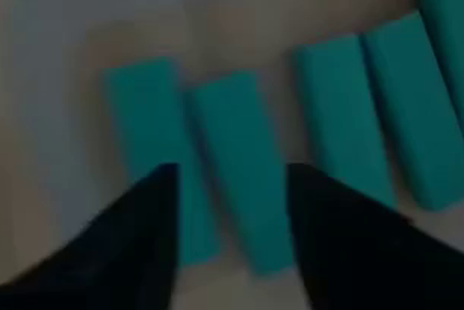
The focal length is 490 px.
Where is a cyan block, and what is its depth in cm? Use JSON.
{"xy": [144, 96], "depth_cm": 16.8}
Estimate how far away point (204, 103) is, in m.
0.17
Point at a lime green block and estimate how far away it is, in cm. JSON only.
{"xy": [405, 73], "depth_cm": 17.5}
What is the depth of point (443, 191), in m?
0.18
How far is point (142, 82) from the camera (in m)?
0.17
